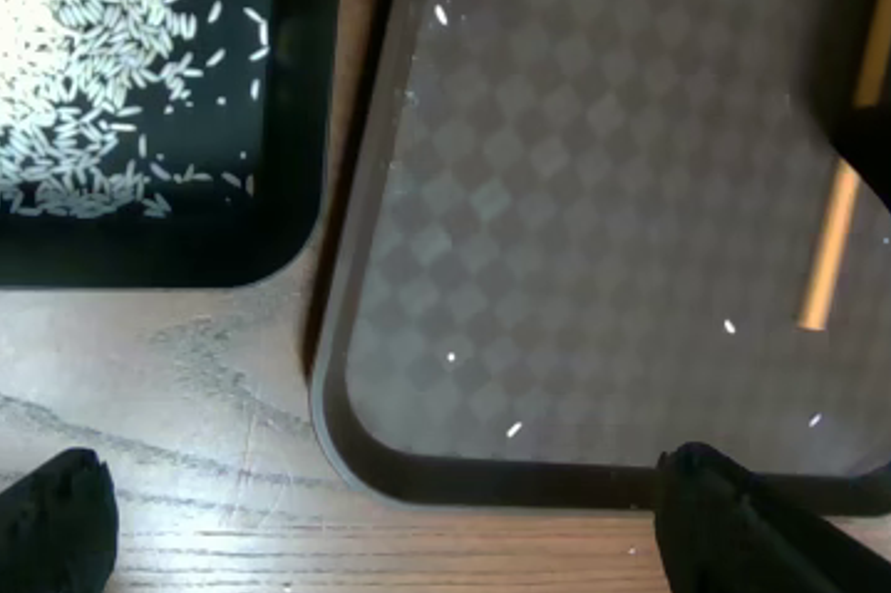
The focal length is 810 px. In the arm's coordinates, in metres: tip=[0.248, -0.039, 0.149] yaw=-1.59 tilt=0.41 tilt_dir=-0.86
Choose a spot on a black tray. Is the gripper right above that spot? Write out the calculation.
Black tray: at (232, 236)
Going straight down, the gripper lands at: (218, 234)
Gap right in the picture ≈ 0.005 m
Gap up in the picture ≈ -0.002 m
Picture right, in the arm's axes = (cos(yaw), sin(yaw)) = (cos(-1.59), sin(-1.59)) = (-0.019, -1.000)
Picture up, in the arm's axes = (-sin(yaw), cos(yaw)) = (1.000, -0.019)
Move = gap right × picture right + gap up × picture up = 0.005 × (-0.019, -1.000) + (-0.002) × (1.000, -0.019) = (-0.002, -0.005) m
Goal = tip + move = (0.248, -0.039) + (-0.002, -0.005) = (0.246, -0.044) m
Length of the move = √((-0.002)² + (-0.005)²) = 0.005 m
Lined up (within 0.02 m)? 0.005 < 0.02, so yes
